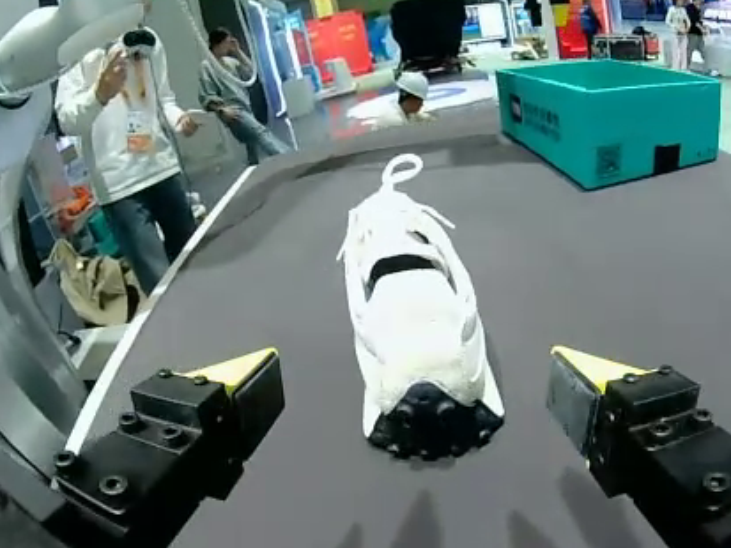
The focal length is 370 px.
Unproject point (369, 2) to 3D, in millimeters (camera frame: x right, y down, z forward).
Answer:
(-87, -4859, 5512)

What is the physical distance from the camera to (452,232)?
0.442 meters

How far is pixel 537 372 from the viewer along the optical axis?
9.78 inches

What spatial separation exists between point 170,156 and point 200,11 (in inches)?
185.53

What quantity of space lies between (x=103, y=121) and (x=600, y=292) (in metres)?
1.355

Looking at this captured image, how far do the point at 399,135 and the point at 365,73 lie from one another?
6072mm

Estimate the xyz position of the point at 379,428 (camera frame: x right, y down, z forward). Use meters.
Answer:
(0.006, 0.099, 0.225)

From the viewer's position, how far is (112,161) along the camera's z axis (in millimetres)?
1004

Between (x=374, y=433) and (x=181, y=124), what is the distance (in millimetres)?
1254

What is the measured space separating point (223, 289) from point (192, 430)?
419 millimetres

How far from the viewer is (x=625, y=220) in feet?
1.178

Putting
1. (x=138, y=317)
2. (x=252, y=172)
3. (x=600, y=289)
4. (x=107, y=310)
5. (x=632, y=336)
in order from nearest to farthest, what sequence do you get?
(x=632, y=336)
(x=600, y=289)
(x=138, y=317)
(x=252, y=172)
(x=107, y=310)

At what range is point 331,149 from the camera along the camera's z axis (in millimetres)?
939

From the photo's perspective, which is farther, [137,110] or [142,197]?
[142,197]

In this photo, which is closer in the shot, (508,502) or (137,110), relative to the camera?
(508,502)

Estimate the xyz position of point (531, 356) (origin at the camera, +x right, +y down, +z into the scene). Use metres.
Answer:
(0.124, 0.066, 0.262)

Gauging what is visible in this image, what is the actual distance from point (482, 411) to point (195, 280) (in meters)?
0.441

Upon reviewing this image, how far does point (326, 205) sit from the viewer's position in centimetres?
61.2

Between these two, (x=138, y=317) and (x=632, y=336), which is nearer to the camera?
(x=632, y=336)

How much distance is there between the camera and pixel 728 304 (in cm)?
21.1

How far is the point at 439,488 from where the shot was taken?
200 millimetres

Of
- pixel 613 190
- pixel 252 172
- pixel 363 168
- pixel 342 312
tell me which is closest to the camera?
pixel 342 312

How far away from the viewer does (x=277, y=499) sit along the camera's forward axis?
0.217 metres
